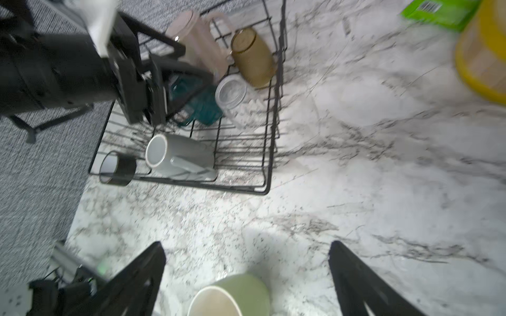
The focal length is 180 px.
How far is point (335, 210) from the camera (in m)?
0.264
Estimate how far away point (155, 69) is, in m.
0.192
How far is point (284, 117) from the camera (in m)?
0.347
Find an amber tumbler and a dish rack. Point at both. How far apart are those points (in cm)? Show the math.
Amber tumbler: at (252, 55), depth: about 30.7 cm
Dish rack: at (245, 152), depth: about 36.4 cm
Difference across the image: about 15.7 cm
Depth difference = 36.4 - 30.7 = 5.7 cm
Total distance = sqrt(difference across the image^2 + depth difference^2) = sqrt(15.7^2 + 5.7^2) = 16.7 cm
